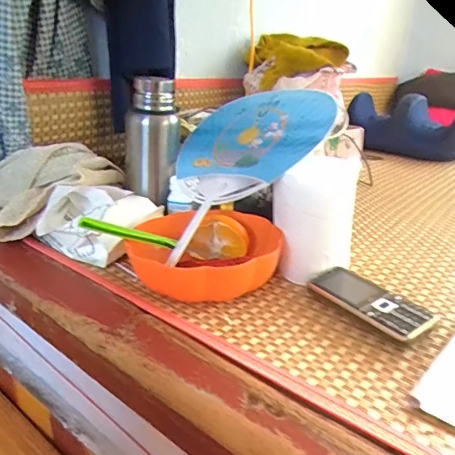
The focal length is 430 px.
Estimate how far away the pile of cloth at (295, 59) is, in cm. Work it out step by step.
Opposite edges: (254, 70), (348, 49)
Physical span across the view ~ 22.2 cm
Apparent span = sqrt((348 - 254)**2 + (70 - 49)**2) = 96 px
Depth = focal length * physical span / apparent span = 430 * 22.2 / 96 = 99.4 cm
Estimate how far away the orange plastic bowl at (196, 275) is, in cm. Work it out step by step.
Opposite edges: (126, 252), (283, 247)
Physical span across the view ~ 18.7 cm
Apparent span = sqrt((283 - 126)**2 + (252 - 247)**2) = 157 px
Depth = focal length * physical span / apparent span = 430 * 18.7 / 157 = 51.2 cm
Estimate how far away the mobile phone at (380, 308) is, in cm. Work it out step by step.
Opposite edges: (316, 276), (425, 331)
Physical span across the view ~ 12.4 cm
Apparent span = sqrt((425 - 316)**2 + (331 - 276)**2) = 122 px
Depth = focal length * physical span / apparent span = 430 * 12.4 / 122 = 43.7 cm
